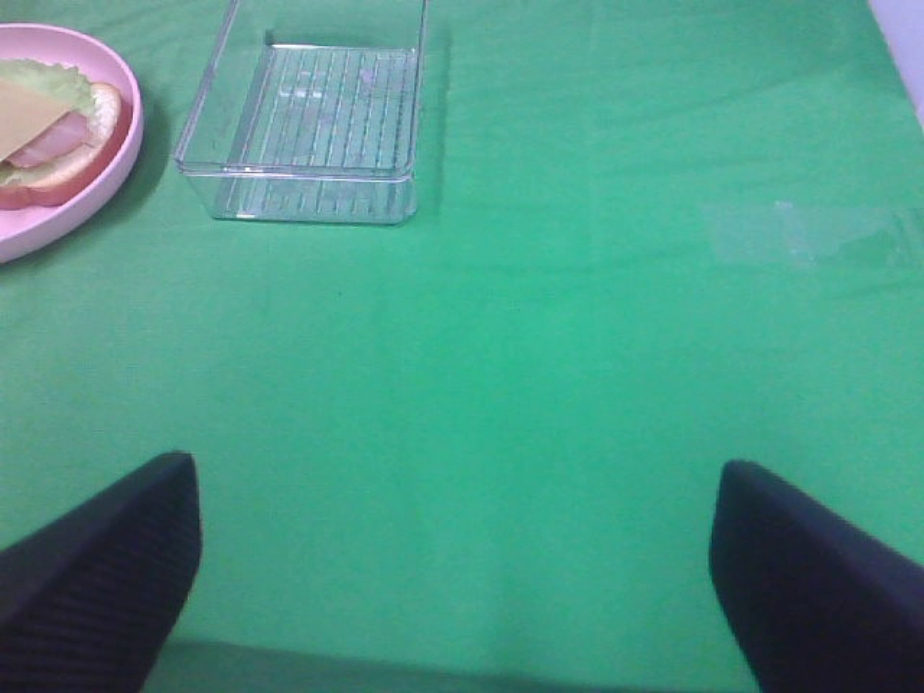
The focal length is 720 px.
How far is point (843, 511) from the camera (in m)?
0.33
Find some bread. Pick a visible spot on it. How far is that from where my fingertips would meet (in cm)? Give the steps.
Where the fingertips would meet: at (463, 508), depth ≈ 12.0 cm
Bread: at (49, 184), depth ≈ 41.8 cm
Forward = object depth - fingertip depth = 41.8 - 12.0 = 29.8 cm
Right of the fingertips ≈ -23.6 cm
Down from the fingertips ≈ -11.0 cm
Distance = √(forward² + right² + down²) = √(29.8² + (-23.6)² + (-11.0)²) = 39.6 cm
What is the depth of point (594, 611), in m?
0.31
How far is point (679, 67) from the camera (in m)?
0.51
